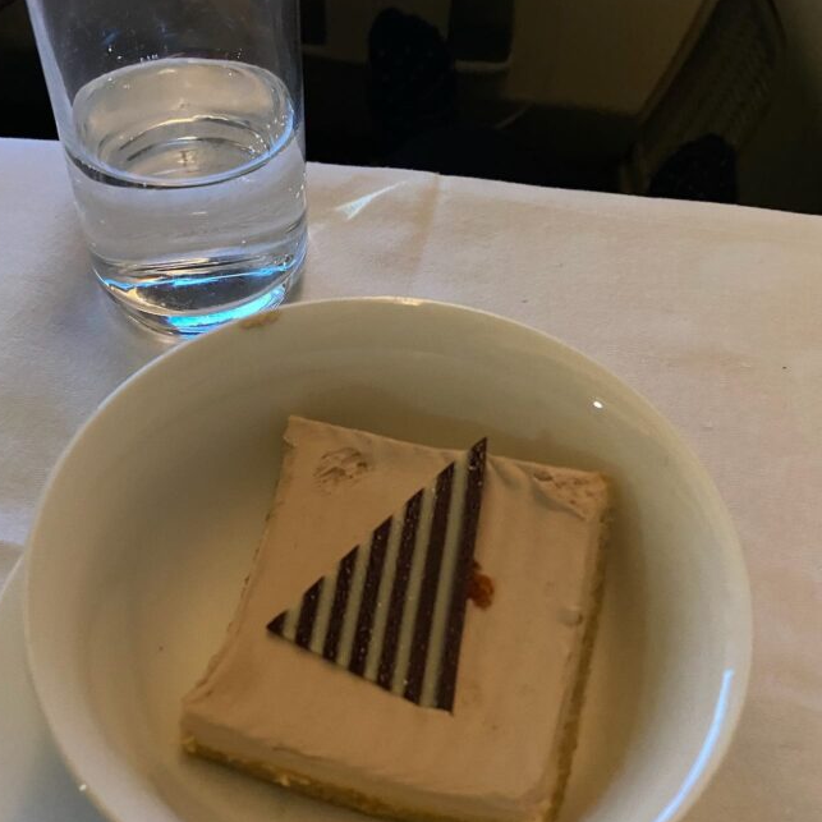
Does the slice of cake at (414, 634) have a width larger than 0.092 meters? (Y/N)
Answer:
N.
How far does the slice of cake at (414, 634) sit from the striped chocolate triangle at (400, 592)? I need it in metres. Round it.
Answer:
About 0.01 meters.
